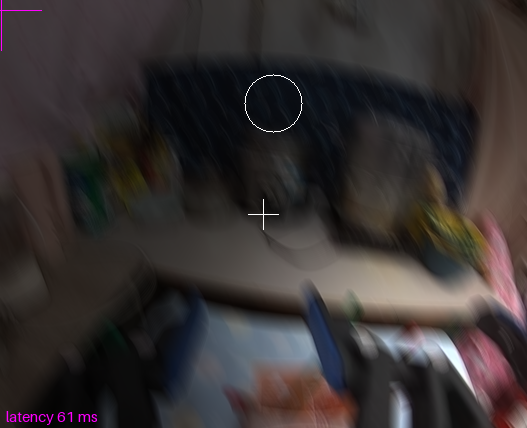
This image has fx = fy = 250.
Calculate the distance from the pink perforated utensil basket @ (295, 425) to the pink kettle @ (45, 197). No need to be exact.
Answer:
61 cm.
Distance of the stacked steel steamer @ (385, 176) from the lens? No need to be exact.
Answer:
59 cm.
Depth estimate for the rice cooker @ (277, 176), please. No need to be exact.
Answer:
72 cm.
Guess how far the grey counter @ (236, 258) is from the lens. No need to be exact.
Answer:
60 cm.
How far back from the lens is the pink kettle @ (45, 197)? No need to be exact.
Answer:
40 cm.
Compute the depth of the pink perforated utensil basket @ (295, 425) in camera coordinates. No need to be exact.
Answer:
19 cm.
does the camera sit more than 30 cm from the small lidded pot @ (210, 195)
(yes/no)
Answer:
Yes.
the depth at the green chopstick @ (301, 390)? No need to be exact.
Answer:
23 cm.
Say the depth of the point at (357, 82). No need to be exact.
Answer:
81 cm.
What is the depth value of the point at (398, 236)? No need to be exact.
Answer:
69 cm.
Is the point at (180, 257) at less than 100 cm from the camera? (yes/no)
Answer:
Yes.
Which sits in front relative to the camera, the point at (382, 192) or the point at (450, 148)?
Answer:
The point at (382, 192).
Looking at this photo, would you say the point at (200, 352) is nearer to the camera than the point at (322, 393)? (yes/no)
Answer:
No.
